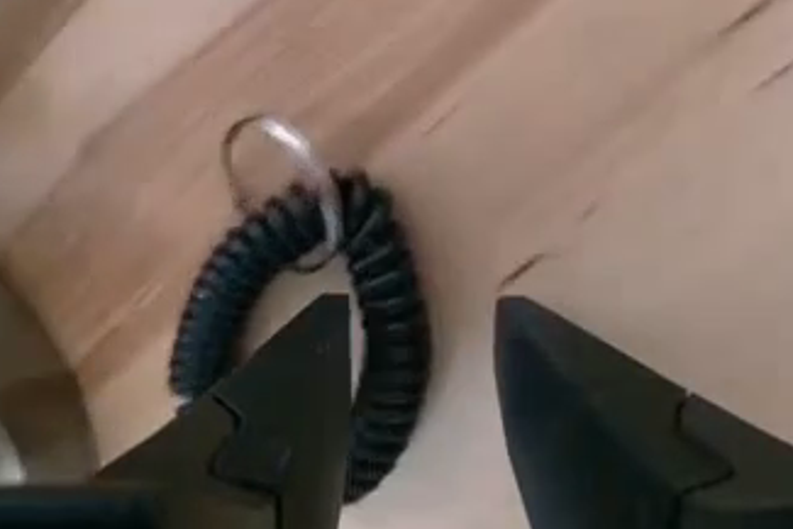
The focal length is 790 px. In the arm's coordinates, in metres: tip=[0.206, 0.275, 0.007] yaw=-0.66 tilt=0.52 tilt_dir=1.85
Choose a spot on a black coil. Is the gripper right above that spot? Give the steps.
Black coil: pixel (403, 276)
Spot straight below the gripper: (433, 334)
Offset right in the image ≈ -0.004 m
Offset up in the image ≈ 0.008 m
Image right, in the arm's axes = (cos(yaw), sin(yaw)) = (cos(-0.66), sin(-0.66)) = (0.790, -0.613)
Image up, in the arm's axes = (-sin(yaw), cos(yaw)) = (0.613, 0.790)
Move = offset right × image right + offset up × image up = -0.004 × (0.790, -0.613) + 0.008 × (0.613, 0.790) = (0.002, 0.009) m
New position = tip + move = (0.206, 0.275) + (0.002, 0.009) = (0.208, 0.284) m
Distance to move = √(0.002² + 0.009²) = 0.009 m
Lined up (within 0.02 m)? 0.009 < 0.02, so yes
